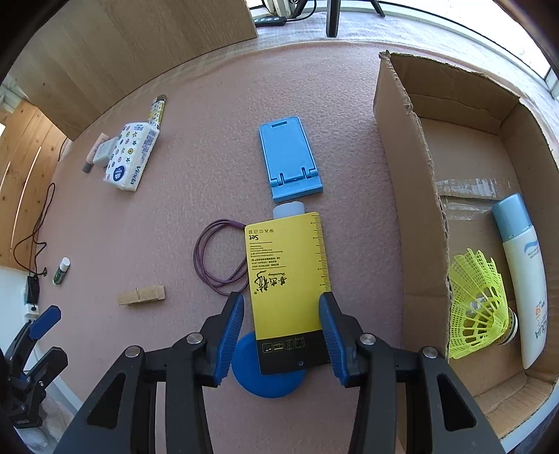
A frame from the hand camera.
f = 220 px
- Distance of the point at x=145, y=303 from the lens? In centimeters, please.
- roughly 16.4 centimeters
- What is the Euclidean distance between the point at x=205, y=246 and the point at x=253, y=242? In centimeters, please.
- roughly 5.3 centimeters
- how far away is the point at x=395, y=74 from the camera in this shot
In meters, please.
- roughly 0.082 meters
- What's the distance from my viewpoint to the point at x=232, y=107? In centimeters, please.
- roughly 18.7 centimeters
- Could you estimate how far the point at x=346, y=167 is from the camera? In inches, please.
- roughly 5.8 inches
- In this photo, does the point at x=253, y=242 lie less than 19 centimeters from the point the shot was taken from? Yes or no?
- yes
